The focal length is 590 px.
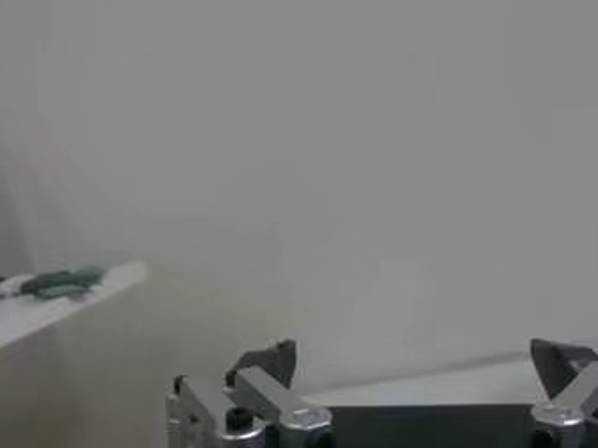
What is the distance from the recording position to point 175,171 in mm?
743

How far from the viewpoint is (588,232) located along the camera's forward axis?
0.620 metres

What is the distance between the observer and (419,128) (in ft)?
2.145

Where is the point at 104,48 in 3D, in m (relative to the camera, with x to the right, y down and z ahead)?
(-0.233, -0.212, 0.743)

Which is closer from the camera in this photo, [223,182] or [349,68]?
[349,68]

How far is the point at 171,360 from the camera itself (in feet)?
2.581

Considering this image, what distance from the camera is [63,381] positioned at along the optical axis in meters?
0.835

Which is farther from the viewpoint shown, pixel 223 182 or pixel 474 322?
pixel 223 182

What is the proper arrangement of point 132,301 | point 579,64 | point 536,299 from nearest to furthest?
point 579,64 < point 536,299 < point 132,301

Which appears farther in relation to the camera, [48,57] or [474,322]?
[48,57]

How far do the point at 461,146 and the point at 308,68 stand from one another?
0.198m

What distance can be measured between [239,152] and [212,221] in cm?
9.3

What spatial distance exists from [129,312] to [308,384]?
0.822 feet

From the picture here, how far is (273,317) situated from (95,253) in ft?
0.804

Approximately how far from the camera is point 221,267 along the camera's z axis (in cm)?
74.7

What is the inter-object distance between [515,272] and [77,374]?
58.6 cm

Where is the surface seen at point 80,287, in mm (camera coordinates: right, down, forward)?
(-188, 55, 545)

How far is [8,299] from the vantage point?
59.6cm

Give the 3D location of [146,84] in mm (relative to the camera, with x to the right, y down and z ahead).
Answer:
(-181, -169, 735)

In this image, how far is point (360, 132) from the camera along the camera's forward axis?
0.673 m

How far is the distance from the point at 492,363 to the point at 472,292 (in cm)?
8.6

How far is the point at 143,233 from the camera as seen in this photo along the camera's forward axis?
768 mm

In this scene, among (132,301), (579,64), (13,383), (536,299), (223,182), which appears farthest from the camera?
(13,383)
